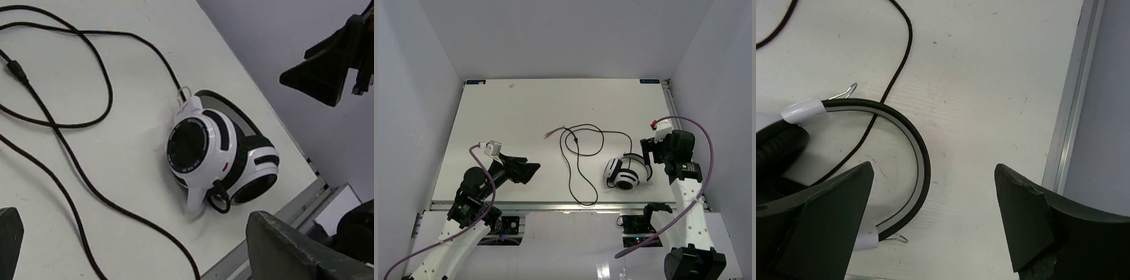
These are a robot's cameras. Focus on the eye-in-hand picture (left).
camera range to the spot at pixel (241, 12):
34.2 in
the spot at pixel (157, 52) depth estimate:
25.3 in
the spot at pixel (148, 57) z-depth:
24.4 in
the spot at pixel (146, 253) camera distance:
16.8 in
